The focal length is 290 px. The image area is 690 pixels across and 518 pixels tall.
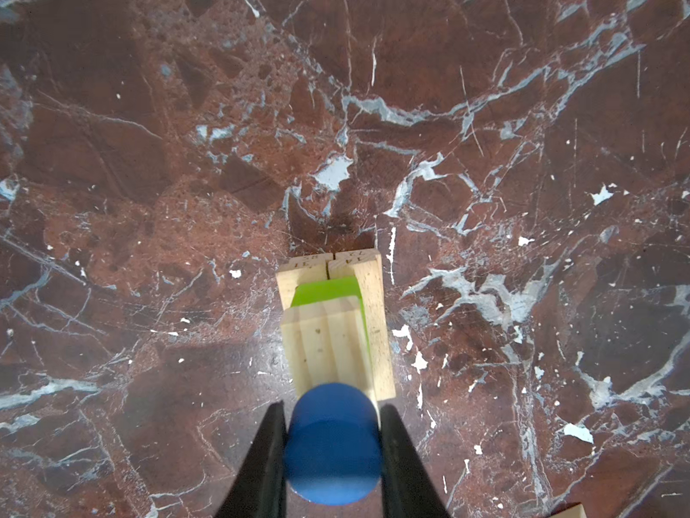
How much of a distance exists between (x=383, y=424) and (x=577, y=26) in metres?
0.201

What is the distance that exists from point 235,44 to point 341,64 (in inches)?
2.08

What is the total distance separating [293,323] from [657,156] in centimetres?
22.3

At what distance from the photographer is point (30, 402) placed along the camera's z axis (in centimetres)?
18.1

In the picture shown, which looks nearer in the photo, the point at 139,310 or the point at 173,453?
the point at 139,310

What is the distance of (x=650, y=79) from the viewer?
0.520ft

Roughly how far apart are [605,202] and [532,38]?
9.7cm

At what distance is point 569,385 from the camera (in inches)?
7.95

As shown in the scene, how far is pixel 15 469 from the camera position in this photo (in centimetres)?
19.2

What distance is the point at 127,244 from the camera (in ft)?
0.532

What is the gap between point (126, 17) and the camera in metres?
0.137

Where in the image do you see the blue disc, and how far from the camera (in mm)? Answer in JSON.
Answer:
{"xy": [334, 452], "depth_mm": 82}

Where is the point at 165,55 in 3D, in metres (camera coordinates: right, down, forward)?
(-0.089, -0.094, 0.142)

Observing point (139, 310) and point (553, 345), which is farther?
point (553, 345)

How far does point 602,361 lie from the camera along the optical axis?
7.84 inches

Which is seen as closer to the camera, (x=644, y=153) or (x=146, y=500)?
(x=644, y=153)

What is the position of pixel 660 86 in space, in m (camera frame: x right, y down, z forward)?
(0.172, -0.088, 0.160)

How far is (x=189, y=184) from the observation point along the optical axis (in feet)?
0.514
